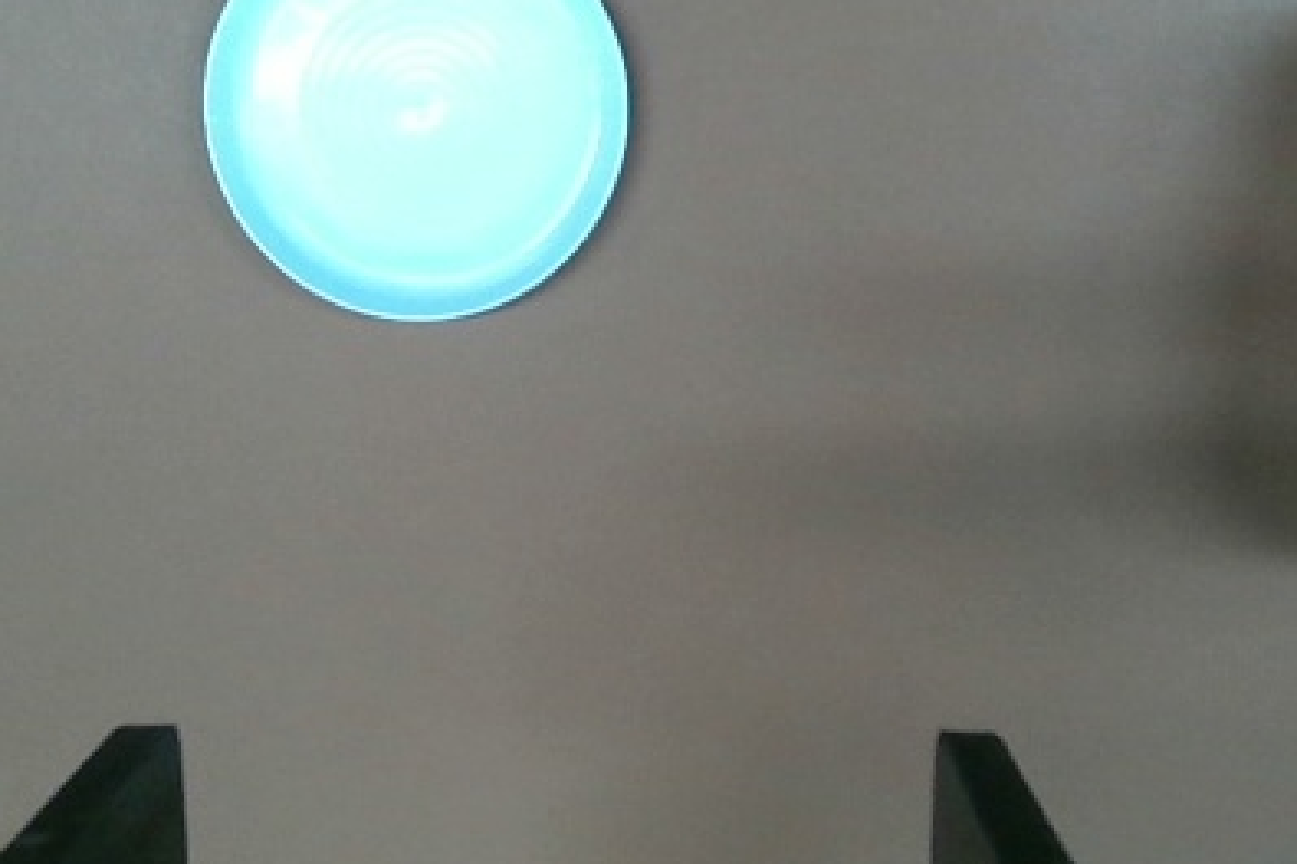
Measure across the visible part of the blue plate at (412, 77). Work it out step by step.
Physical span ~ 18.5 cm
Edge pixels: (205, 106), (625, 106)
Apparent span = 625 - 205 = 420 px
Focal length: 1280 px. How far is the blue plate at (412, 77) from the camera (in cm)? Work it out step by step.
Distance = focal length * physical span / apparent span = 1280 * 18.5 / 420 = 56.4 cm
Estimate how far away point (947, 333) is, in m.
0.586
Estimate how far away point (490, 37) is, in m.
0.562
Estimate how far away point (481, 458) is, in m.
0.595
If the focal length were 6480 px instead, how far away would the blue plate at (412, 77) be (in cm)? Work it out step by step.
Distance = focal length * physical span / apparent span = 6480 * 18.5 / 420 = 285.4 cm
